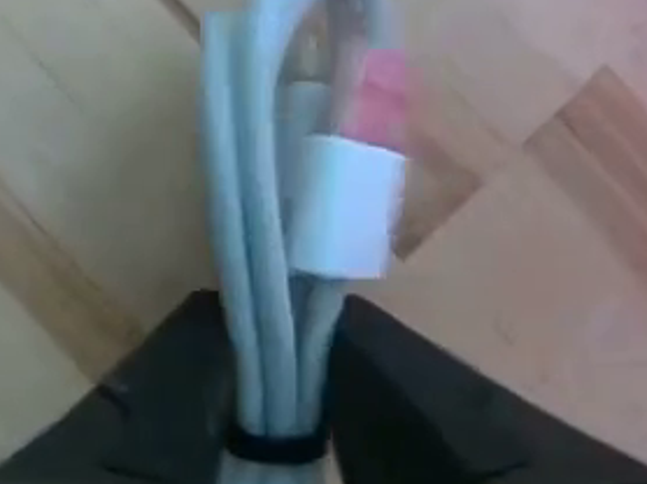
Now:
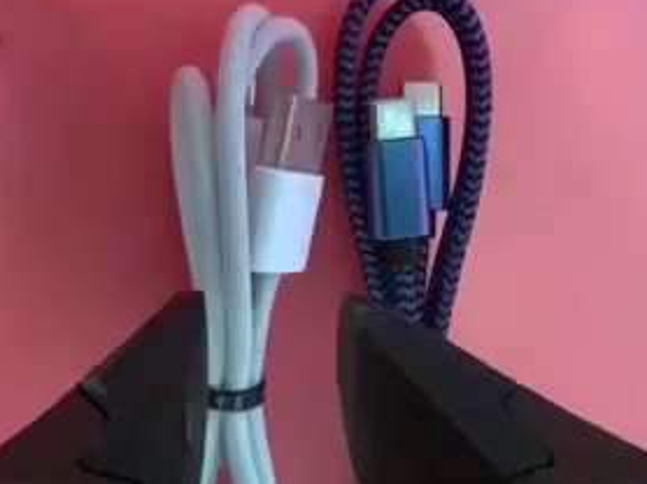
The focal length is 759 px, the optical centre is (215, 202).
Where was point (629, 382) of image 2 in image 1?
out of view
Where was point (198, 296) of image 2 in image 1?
on the gripper
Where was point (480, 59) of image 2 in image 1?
out of view
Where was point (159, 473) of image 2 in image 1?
on the gripper
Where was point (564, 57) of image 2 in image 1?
out of view
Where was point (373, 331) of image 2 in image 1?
on the gripper
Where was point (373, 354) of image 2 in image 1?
on the gripper
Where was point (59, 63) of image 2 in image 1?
out of view
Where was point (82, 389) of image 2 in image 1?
on the gripper
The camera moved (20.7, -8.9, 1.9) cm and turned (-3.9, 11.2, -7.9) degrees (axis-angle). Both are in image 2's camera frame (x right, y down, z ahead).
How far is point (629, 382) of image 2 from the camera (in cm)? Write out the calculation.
Same point in image 1: out of view, so can't triangulate
Estimated depth: about 16.7 cm
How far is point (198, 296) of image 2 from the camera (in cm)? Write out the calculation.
Same point in image 1: it moves with the camera, so can't triangulate
Estimated depth: about 10.4 cm
